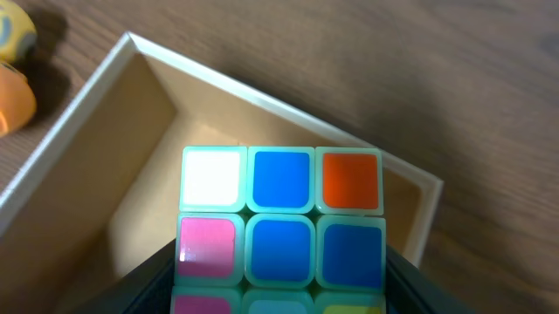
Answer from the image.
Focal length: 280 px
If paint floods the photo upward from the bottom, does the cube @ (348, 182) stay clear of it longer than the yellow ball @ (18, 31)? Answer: no
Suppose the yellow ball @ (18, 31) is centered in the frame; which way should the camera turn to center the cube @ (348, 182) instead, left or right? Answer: right
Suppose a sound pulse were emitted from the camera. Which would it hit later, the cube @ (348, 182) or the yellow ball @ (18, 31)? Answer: the yellow ball
